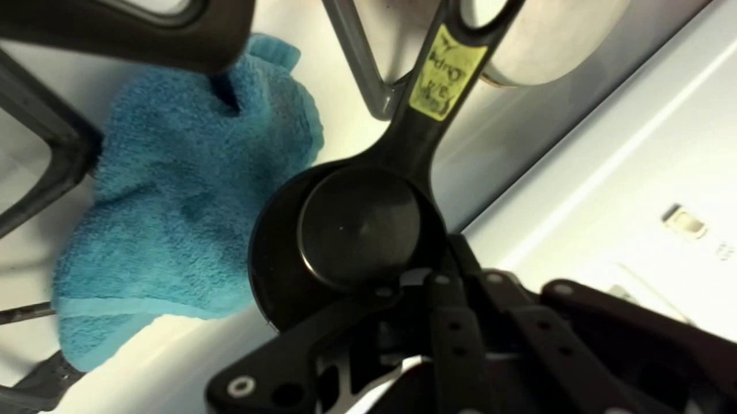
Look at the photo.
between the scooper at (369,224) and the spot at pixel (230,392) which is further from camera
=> The scooper at (369,224), by depth.
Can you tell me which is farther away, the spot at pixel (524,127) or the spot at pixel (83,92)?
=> The spot at pixel (524,127), it's more distant.
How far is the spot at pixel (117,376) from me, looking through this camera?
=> Close to 28.6 centimetres.
